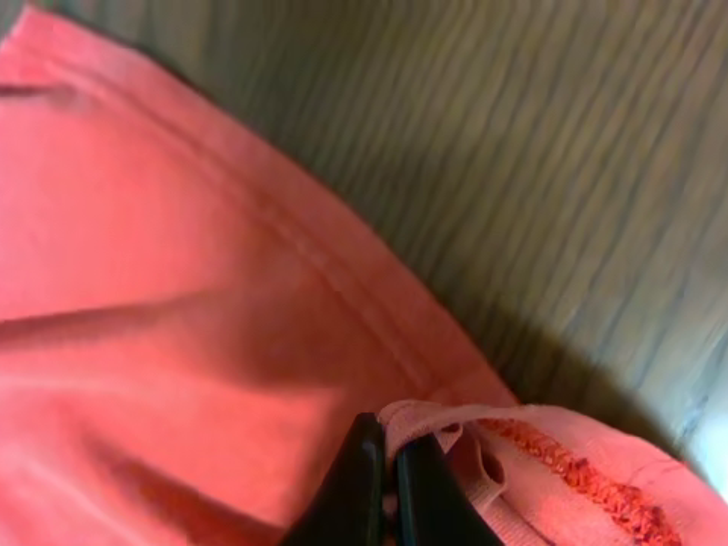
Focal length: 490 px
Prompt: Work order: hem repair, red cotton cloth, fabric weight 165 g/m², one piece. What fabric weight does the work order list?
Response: The listed fabric weight is 165 g/m².

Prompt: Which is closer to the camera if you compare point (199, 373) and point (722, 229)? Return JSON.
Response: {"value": "point (722, 229)"}

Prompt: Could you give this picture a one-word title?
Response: Fabric

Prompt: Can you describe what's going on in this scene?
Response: A coral-red piece of cloth with a stitched edge lies on a brown, wood-grained surface. At the bottom, a dark gripper is pinching a fold of the cloth, and a strip of rougher red stitching shows beside it.

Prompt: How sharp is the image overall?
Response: Rather soft and blurry

